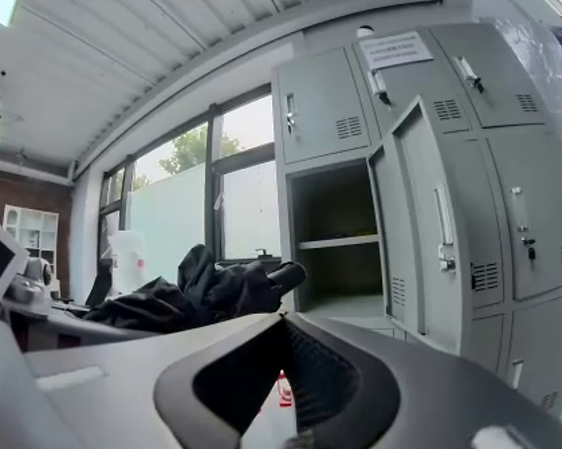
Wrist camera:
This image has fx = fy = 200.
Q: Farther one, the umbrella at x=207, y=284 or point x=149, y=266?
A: Point x=149, y=266 is further.
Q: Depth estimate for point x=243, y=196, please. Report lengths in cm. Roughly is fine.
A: It's roughly 154 cm from the lens.
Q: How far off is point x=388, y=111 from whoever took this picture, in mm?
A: 472 mm from the camera.
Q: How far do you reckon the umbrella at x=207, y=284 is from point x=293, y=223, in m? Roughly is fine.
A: That's roughly 0.43 m.
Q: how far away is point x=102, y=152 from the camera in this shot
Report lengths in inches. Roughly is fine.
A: Roughly 91 in from the viewpoint.
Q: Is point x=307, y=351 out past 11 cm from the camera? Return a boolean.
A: false
